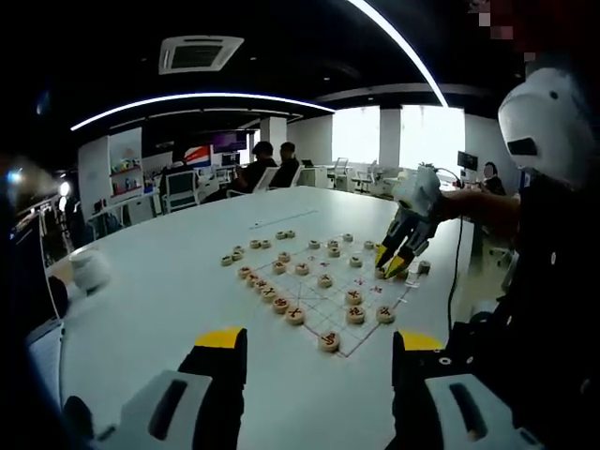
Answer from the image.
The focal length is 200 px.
[INFO] the point at (x=174, y=309) z-depth (feet): 0.8
[INFO] measured distance the point at (x=182, y=205) to the point at (x=354, y=114) (feet): 15.6
[INFO] lens-to-point at (x=354, y=281) distance (feet): 1.1
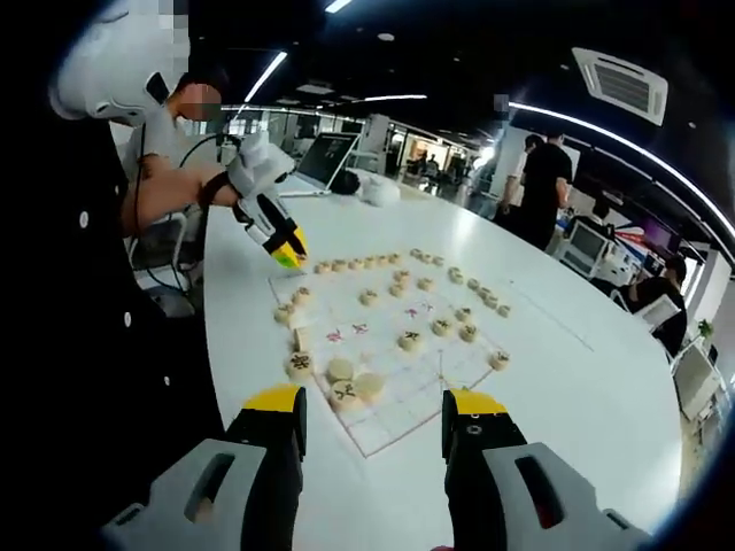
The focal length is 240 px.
[INFO] the point at (x=511, y=146) z-depth (feet): 12.6
[INFO] measured distance the point at (x=343, y=355) to the point at (x=511, y=146) (feet): 17.6
[INFO] lens-to-point at (x=245, y=107) distance (feet): 13.7
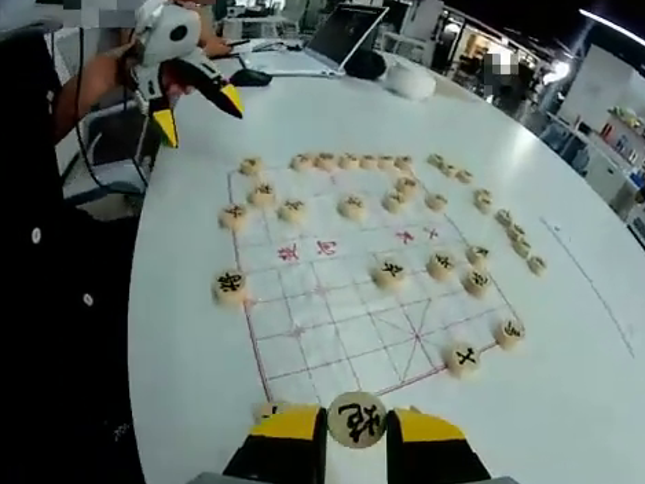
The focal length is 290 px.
[INFO] the point at (x=516, y=164) z-depth (feet): 1.8
[INFO] measured distance the point at (x=362, y=271) to the point at (x=222, y=145) (feet): 0.9
[INFO] lens-to-point at (x=175, y=367) distance (feet): 0.6
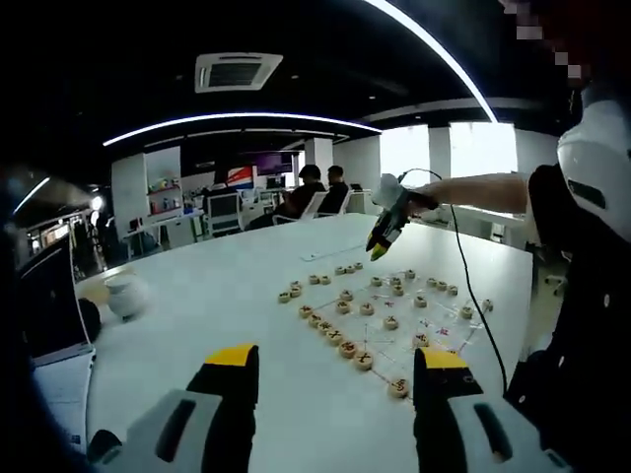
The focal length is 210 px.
[INFO] the point at (x=172, y=243) z-depth (feet): 8.1
[INFO] measured distance the point at (x=427, y=238) to the point at (x=172, y=243) (feet): 10.7
[INFO] lens-to-point at (x=448, y=253) distance (feet): 2.0
